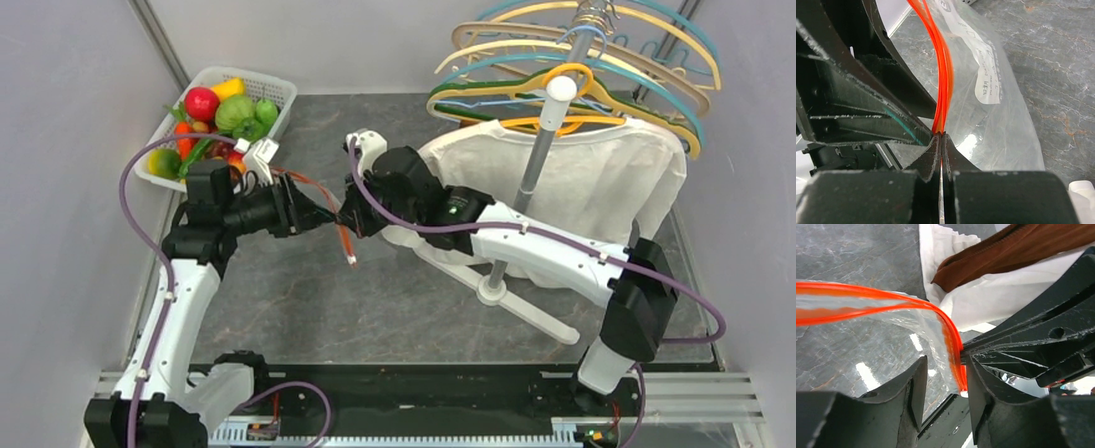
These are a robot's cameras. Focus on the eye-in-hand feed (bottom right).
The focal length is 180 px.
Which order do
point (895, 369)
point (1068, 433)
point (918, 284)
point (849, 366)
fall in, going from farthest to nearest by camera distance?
point (918, 284)
point (895, 369)
point (849, 366)
point (1068, 433)

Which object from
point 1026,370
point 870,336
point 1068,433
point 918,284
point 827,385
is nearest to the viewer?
point 1068,433

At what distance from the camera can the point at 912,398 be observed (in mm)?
75

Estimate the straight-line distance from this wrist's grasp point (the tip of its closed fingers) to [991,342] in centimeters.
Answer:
3.9

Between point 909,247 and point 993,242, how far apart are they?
0.212m

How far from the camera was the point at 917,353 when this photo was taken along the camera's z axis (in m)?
0.405

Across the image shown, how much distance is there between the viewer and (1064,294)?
0.414ft

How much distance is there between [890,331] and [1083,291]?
0.320 m

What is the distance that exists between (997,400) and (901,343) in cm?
33.5

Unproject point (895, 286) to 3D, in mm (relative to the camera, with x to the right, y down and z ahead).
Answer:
(-111, -106, 384)

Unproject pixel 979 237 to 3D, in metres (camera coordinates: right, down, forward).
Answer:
(0.111, -0.349, 0.636)

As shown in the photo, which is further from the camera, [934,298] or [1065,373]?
[934,298]

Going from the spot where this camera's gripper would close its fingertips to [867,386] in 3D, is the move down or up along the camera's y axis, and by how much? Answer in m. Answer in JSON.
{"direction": "down", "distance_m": 0.070}

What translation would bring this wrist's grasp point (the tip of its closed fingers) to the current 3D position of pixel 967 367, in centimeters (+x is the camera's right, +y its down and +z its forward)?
(1.4, 0.2, -2.6)

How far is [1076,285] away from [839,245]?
0.357m

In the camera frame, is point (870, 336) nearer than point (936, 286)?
Yes

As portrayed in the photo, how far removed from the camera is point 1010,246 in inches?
11.28

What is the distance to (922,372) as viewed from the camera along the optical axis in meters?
0.104

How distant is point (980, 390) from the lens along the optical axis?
0.079 m

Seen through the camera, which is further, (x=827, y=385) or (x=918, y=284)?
(x=918, y=284)

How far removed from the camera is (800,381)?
25.8 cm

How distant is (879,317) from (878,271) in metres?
0.093

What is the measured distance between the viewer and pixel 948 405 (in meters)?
0.454

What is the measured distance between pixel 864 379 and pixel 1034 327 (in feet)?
0.961

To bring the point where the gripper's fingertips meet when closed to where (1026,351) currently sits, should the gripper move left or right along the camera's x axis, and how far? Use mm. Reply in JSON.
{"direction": "right", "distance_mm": 69}

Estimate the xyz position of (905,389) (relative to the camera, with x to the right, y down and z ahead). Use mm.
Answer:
(-19, 24, 82)

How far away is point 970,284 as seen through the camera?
33.6 centimetres
